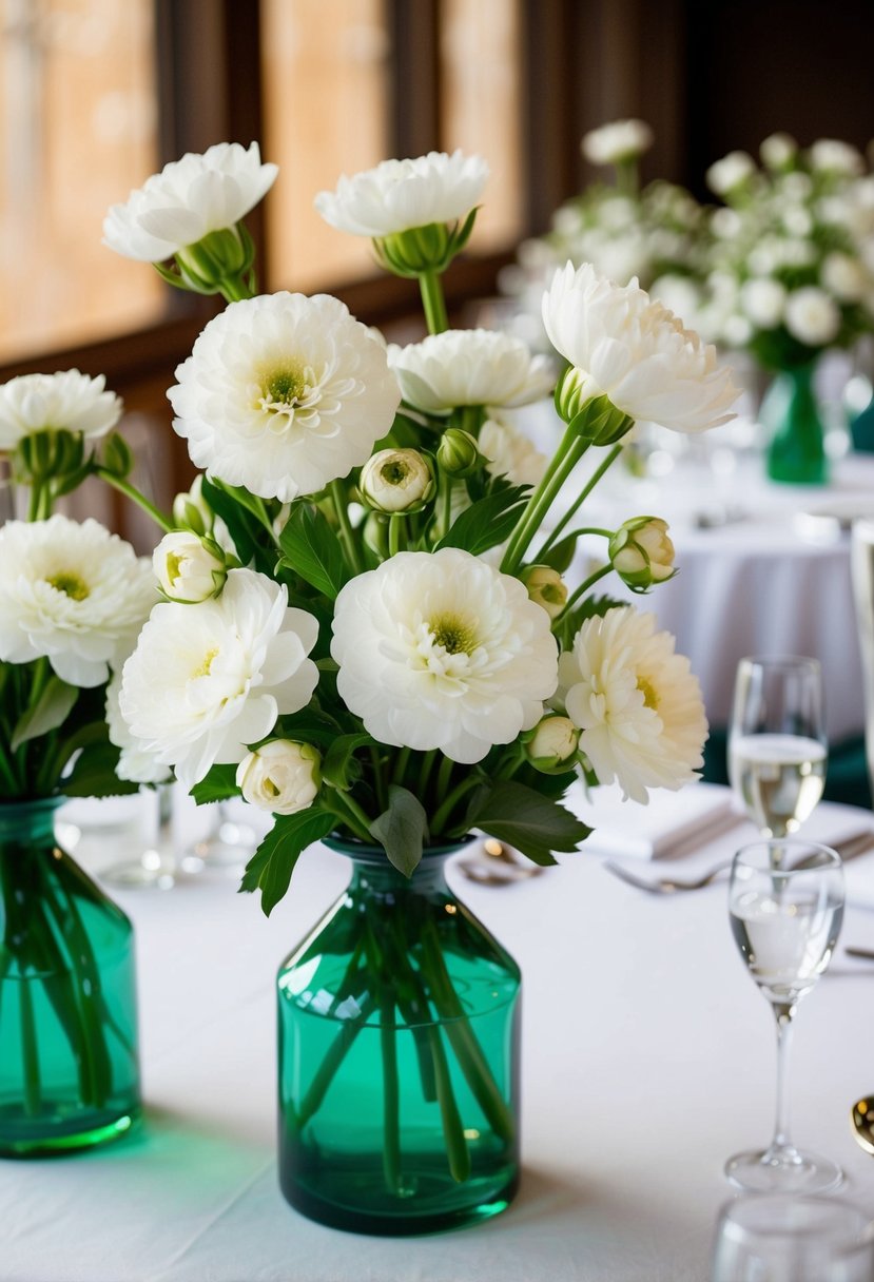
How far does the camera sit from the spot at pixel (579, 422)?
Around 97.6 cm.
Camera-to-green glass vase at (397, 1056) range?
Around 102.2 cm.
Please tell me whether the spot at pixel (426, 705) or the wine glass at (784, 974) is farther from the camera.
The wine glass at (784, 974) is more distant.
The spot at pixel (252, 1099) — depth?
Its depth is about 116.9 cm.
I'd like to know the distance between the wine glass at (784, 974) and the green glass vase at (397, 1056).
About 18.0 cm, straight-line.
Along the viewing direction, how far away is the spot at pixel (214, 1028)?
Estimated at 124.0 cm.
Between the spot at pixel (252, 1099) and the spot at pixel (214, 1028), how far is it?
Looks like 7.8 cm.
